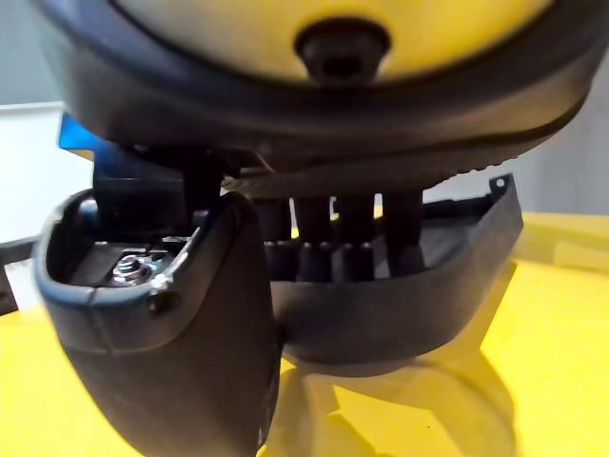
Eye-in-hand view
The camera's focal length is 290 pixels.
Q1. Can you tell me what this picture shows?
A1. It is a close-up of dark, curved mechanical parts, with some metal hardware on the left, above a bright yellow surface.

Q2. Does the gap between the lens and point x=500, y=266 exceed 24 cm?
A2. no

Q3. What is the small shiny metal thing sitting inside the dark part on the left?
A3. Metal screw or bolt hardware

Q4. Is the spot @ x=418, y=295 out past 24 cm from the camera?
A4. no

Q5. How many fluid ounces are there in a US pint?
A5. There are 16 fluid ounces in a US pint.

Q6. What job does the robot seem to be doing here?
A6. Unclear from this view

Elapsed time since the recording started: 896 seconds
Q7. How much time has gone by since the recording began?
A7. The recording began 896 seconds ago.

